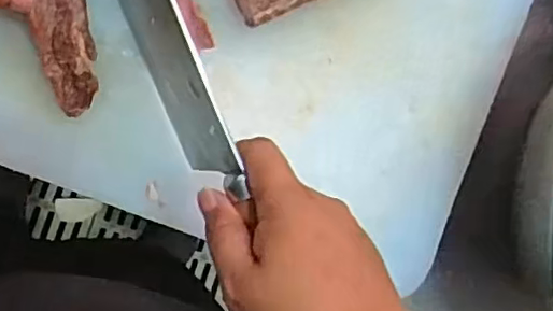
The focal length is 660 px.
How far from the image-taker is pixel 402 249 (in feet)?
1.65

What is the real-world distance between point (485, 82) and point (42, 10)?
32.1cm

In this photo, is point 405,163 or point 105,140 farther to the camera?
point 405,163

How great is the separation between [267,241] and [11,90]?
0.20 meters

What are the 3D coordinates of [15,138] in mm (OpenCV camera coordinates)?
(-174, -12, 412)

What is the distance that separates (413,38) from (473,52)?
4.5 cm

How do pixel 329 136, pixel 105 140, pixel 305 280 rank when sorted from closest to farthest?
1. pixel 305 280
2. pixel 105 140
3. pixel 329 136

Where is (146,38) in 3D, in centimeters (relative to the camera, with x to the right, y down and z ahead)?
(-8.8, -7.9, 43.2)

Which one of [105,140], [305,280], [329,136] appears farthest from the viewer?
[329,136]

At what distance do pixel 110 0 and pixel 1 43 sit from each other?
7.8 centimetres

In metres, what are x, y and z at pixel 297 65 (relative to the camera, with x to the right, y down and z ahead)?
(0.012, -0.064, 0.477)

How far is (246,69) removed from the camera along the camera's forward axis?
1.526ft

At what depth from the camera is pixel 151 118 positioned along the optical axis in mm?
440

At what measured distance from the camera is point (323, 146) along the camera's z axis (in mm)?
487

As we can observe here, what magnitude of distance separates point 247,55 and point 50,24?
0.460 feet

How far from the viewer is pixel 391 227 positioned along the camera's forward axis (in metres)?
0.50

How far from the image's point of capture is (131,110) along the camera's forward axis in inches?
17.15

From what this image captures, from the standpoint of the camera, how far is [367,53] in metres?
0.49

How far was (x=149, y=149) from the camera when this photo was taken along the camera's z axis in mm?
442

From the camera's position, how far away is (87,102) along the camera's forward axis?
41.7 centimetres

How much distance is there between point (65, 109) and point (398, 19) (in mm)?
246

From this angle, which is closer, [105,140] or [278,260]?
[278,260]

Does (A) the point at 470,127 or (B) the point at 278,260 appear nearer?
(B) the point at 278,260
